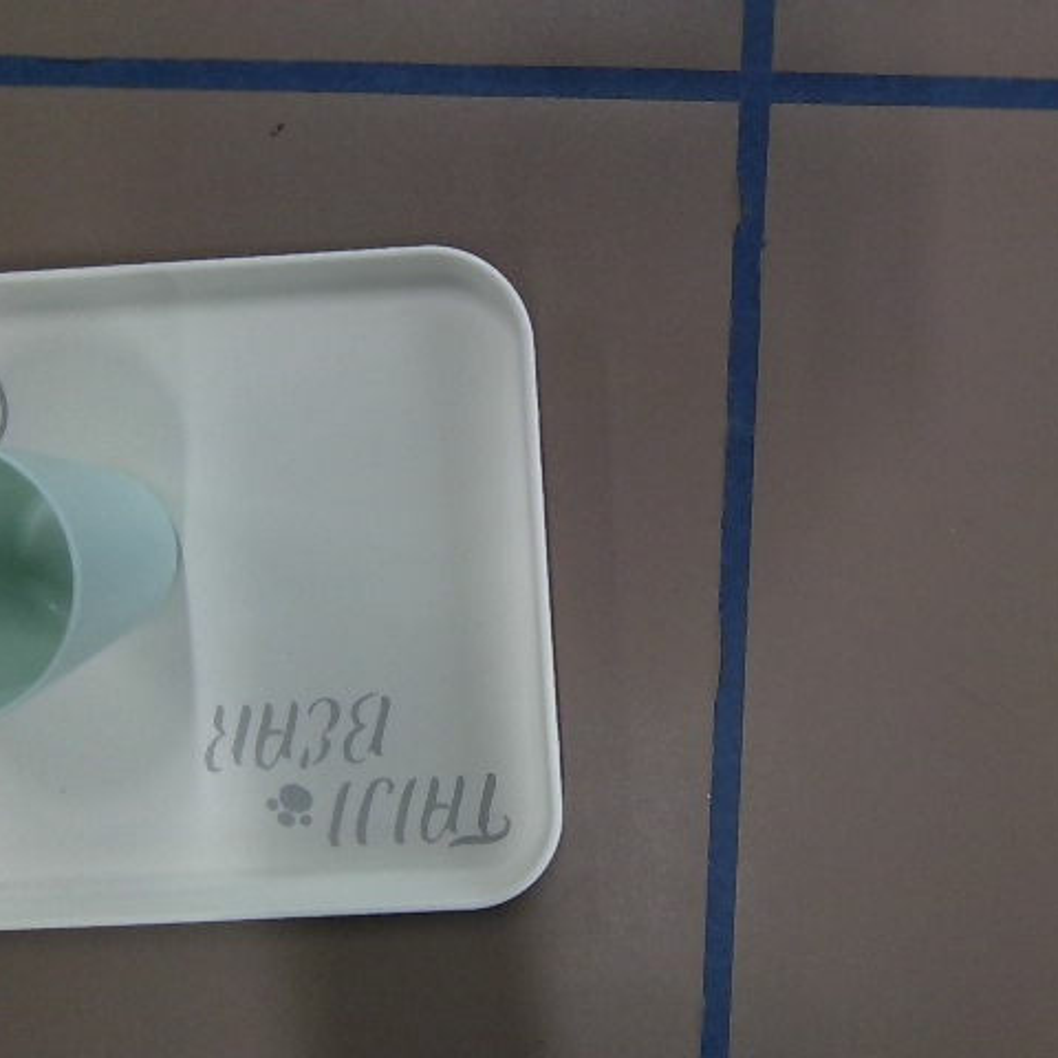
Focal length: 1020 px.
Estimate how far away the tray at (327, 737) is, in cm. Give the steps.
Physical span ≈ 22.4 cm
Edge pixels: (208, 261), (237, 917)
Span in the image = sqrt((237 - 208)^2 + (917 - 261)^2) = 657 px
Depth = focal length * physical span / span in the image = 1020 * 22.4 / 657 = 34.8 cm
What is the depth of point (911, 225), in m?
0.340
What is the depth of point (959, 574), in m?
0.349
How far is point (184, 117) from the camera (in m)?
0.340
